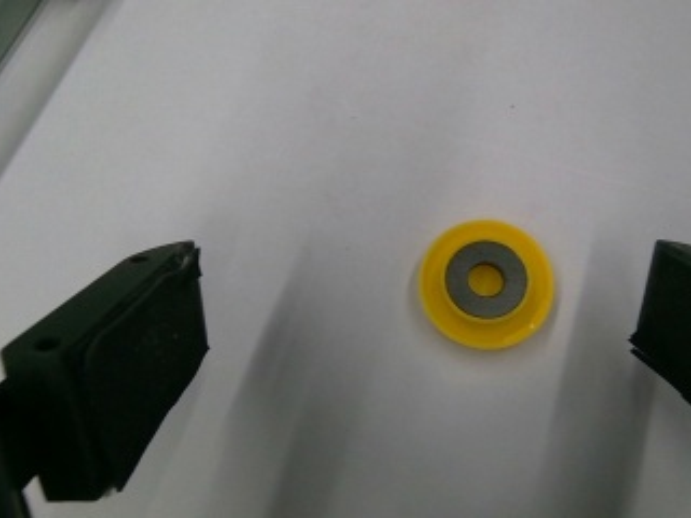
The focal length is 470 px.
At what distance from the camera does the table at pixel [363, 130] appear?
12.6 centimeters.

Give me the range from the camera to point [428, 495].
That's 9.8 centimeters.

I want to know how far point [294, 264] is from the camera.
It's roughly 11.8 centimeters from the lens.

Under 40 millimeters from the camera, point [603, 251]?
no

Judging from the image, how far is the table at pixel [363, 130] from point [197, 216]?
About 4.9 centimeters, straight-line.

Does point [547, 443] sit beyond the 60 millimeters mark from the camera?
yes

